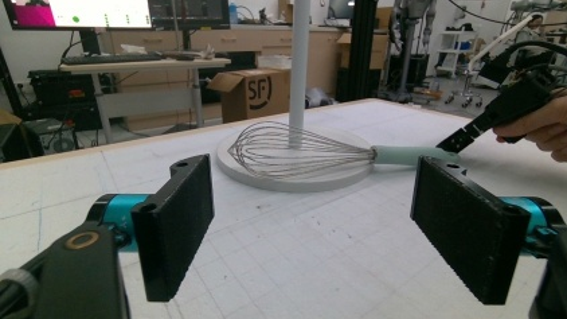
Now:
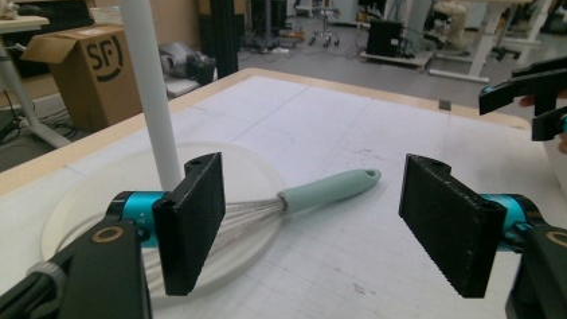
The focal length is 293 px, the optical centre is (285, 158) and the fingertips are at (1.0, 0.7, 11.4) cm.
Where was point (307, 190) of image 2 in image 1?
[394, 150]
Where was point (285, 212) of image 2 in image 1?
[374, 161]
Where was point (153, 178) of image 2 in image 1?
[283, 136]
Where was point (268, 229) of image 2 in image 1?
[357, 168]
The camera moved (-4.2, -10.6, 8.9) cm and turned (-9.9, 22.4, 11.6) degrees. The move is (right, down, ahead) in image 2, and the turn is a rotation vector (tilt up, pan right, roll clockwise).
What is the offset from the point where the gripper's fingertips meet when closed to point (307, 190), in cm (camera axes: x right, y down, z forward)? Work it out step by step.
Same point in image 1: (394, 150)
Lens distortion: small
Without the rotation = (394, 150) rotated by (9.9, -22.4, -11.6) degrees = (268, 91)
Shift in y = 91 − 190 = -99 px
Pixels from centre = 91 − 158 = -67 px
Depth = (focal length × move down − pixels from centre × move ahead) ÷ shift = (293 × (-10.6) − (-67) × 8.9) ÷ (-99) = (-3105.8 − (-596.3)) ÷ (-99) = -2509.5 ÷ (-99) = 25.3 cm
Right of the camera = (x − centre x) × depth ÷ focal length = (307 − 285) × 25.3 ÷ 293 = 1.9 cm
Down from the camera = (y − centre y) × depth ÷ focal length = (190 − 158) × 25.3 ÷ 293 = 2.8 cm
From the fingertips = (right, down, depth) − fingertips = (1.9, 2.8, 25.3) − (1.0, 0.7, 11.4) = (0.9, 2.1, 13.9) cm
If I closed now, would that point be between the fingertips? no
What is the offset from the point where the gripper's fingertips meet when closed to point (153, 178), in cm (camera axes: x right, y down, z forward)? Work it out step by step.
Same point in image 1: (283, 136)
Lens distortion: small
Without the rotation = (283, 136) rotated by (9.9, -22.4, -11.6) degrees = (150, 93)
Shift in y = 93 − 178 = -85 px
Pixels from centre = 93 − 158 = -65 px
Depth = (focal length × move down − pixels from centre × move ahead) ÷ shift = (293 × (-10.6) − (-65) × 8.9) ÷ (-85) = (-3105.8 − (-578.5)) ÷ (-85) = -2527.3 ÷ (-85) = 29.7 cm
Right of the camera = (x − centre x) × depth ÷ focal length = (153 − 285) × 29.7 ÷ 293 = -13.4 cm
Down from the camera = (y − centre y) × depth ÷ focal length = (178 − 158) × 29.7 ÷ 293 = 2.0 cm
From the fingertips = (right, down, depth) − fingertips = (-13.4, 2.0, 29.7) − (1.0, 0.7, 11.4) = (-14.4, 1.3, 18.3) cm
If I closed now, would that point be between the fingertips? no
